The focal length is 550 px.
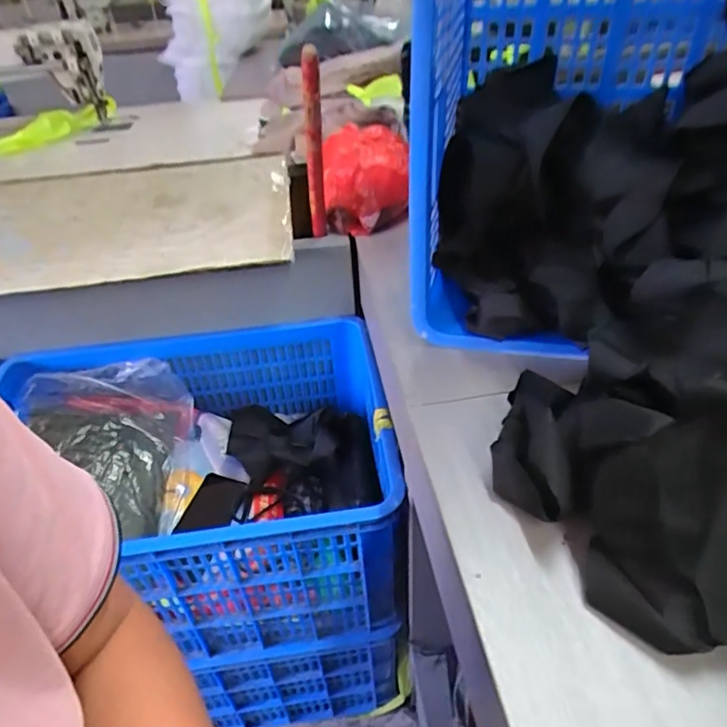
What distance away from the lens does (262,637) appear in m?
0.807

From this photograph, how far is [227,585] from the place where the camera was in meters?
0.713

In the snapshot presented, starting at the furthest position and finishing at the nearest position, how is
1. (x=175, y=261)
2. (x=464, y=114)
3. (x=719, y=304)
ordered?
1. (x=175, y=261)
2. (x=464, y=114)
3. (x=719, y=304)

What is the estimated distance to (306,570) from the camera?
0.717 metres

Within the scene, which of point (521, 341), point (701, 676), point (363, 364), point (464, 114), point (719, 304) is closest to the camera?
point (701, 676)

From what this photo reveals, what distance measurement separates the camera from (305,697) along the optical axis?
0.955m

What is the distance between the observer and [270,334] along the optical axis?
928 mm

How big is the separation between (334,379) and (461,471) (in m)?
0.517

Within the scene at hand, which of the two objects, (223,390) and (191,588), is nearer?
(191,588)

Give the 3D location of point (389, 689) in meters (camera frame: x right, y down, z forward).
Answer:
(0.046, 0.576, 0.981)

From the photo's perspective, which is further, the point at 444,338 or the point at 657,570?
the point at 444,338

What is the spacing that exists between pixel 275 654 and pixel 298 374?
0.448 metres

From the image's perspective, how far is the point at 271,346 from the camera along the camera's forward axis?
37.18 inches

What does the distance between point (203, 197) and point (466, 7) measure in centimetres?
51.9

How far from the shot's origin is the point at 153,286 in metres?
1.045

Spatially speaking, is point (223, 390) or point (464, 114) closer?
point (464, 114)

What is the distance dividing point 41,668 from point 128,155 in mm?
1228

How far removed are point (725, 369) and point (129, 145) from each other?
1.289 m

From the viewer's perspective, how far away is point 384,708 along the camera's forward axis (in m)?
1.009

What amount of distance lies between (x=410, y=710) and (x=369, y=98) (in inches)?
47.17

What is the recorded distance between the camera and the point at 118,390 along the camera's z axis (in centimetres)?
91.5

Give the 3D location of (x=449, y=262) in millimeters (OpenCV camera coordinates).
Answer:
(99, -115, 636)

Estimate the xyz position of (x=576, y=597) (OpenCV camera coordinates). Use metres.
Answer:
(0.159, 0.174, 0.414)
